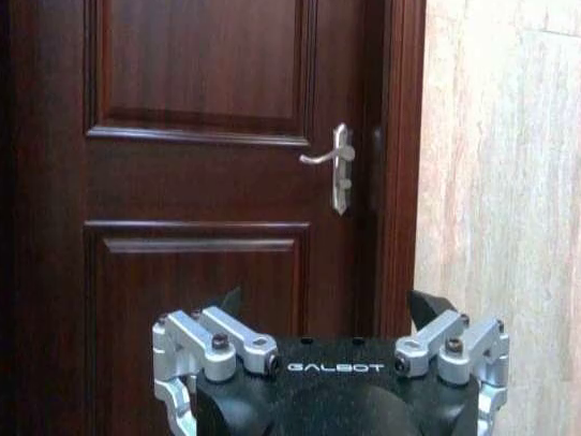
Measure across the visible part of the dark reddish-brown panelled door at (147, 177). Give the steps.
Actual span ≈ 60.3 cm
Endpoints: (16, 177), (330, 177)
Span in pixels = 330 − 16 = 314 px
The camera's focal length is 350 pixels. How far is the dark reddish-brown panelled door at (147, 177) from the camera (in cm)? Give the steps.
Depth = focal length × actual span ÷ span in pixels = 350 × 60.3 ÷ 314 = 67.2 cm
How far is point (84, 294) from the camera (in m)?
0.684
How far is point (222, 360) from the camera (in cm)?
12.9
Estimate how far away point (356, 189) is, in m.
0.775
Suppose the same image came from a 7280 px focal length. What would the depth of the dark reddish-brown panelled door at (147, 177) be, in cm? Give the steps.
Depth = focal length × actual span ÷ span in pixels = 7280 × 60.3 ÷ 314 = 1398.0 cm
